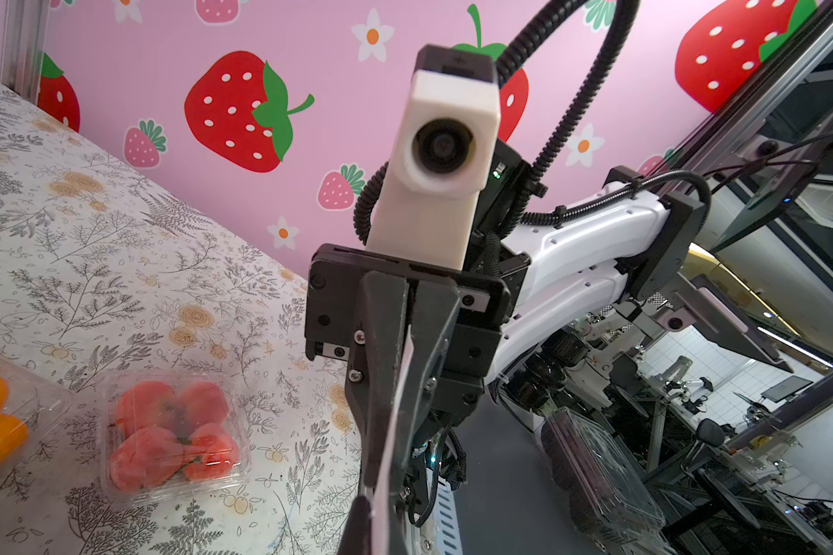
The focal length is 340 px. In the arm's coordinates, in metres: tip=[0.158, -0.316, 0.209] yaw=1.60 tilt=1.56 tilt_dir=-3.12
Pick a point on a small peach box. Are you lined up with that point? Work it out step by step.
Small peach box: pixel (174, 435)
Where the gripper would land if lowered straight down: (376, 506)
Error right in the image ~ -0.076 m
Error up in the image ~ 0.121 m
Image right, in the arm's axes = (cos(yaw), sin(yaw)) = (cos(1.60), sin(1.60)) = (-0.029, 1.000)
Image up, in the arm's axes = (-sin(yaw), cos(yaw)) = (-1.000, -0.029)
Move = error right * image right + error up * image up = -0.076 * (-0.029, 1.000) + 0.121 * (-1.000, -0.029) = (-0.119, -0.080) m
Target = tip + move = (0.158, -0.316) + (-0.119, -0.080) = (0.039, -0.396) m
Length of the move = sqrt((-0.119)**2 + (-0.080)**2) = 0.143 m
Lined up (within 0.02 m)? 0.143 >= 0.02, so no
